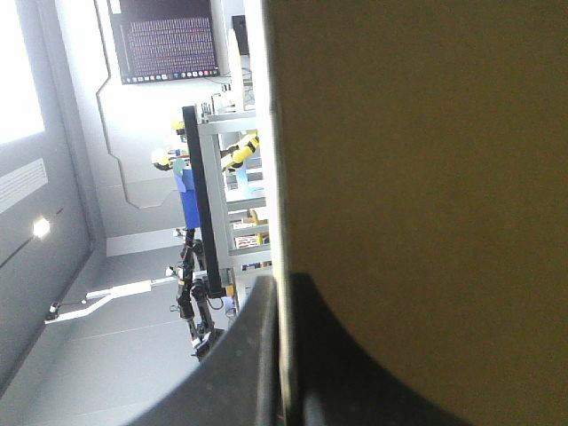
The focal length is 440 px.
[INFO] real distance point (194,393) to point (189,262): 2.20 metres
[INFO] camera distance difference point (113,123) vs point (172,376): 1.14 metres
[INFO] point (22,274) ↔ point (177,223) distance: 1.76 metres
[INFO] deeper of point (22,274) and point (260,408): Point (22,274)
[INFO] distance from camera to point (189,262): 2.20 metres
